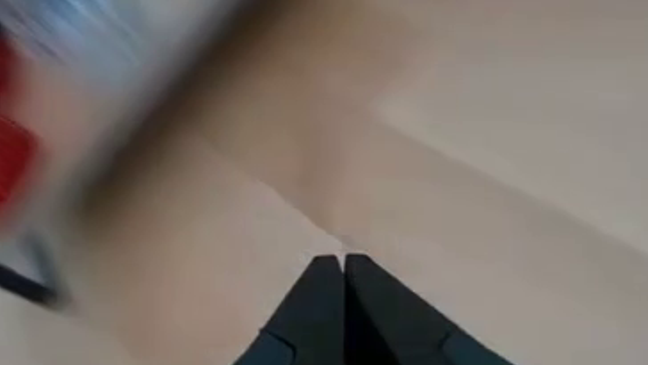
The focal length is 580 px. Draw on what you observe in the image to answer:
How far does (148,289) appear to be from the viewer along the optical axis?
0.242 m

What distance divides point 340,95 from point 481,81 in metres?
0.059

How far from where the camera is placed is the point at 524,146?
184 millimetres

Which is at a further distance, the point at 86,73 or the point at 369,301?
the point at 86,73

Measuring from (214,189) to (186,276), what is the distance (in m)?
0.041

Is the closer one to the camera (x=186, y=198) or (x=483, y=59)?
(x=483, y=59)

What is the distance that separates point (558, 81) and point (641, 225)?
0.056 metres

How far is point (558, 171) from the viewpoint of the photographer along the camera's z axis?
174 millimetres

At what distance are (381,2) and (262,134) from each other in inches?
3.07

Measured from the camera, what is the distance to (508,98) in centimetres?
19.6

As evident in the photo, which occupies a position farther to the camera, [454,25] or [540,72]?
[454,25]

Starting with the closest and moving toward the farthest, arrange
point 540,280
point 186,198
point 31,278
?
point 540,280 < point 186,198 < point 31,278

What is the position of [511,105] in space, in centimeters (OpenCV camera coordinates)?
(6.1, -2.5, 19.4)

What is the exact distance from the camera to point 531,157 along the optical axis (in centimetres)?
18.0

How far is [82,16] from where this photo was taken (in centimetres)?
28.5

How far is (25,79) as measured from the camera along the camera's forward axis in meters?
0.311

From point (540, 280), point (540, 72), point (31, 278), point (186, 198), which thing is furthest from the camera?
point (31, 278)

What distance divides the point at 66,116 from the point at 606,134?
250 mm

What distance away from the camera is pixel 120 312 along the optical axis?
0.800 feet

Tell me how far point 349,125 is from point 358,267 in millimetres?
136

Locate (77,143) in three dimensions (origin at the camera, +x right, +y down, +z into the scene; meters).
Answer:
(-0.132, -0.021, 0.299)

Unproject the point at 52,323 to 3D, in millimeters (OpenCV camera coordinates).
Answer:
(-129, 67, 264)

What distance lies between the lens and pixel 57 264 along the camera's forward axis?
285mm
